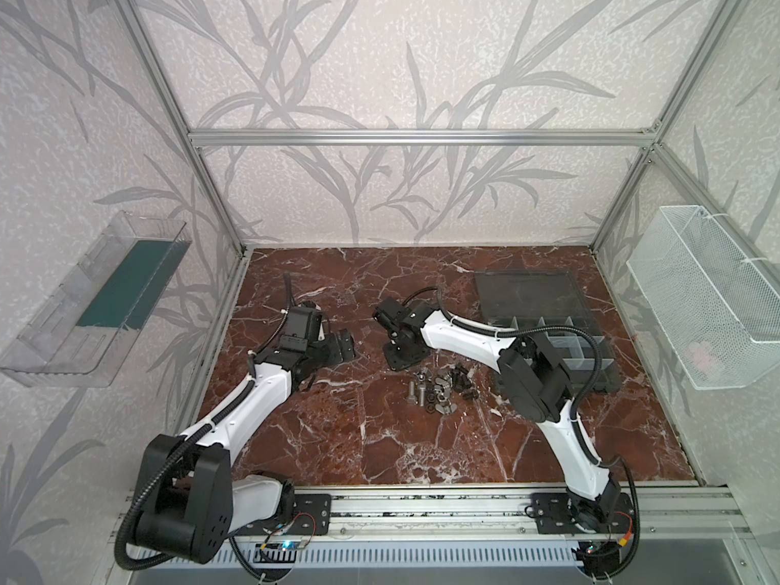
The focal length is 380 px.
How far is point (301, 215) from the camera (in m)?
1.19
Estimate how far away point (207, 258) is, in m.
1.11
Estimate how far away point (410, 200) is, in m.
1.14
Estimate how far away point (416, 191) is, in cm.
112.0
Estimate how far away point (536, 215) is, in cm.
119.5
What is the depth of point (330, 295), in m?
1.11
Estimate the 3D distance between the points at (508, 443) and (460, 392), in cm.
15.2
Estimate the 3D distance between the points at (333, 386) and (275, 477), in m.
0.29
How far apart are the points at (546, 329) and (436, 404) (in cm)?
42.9
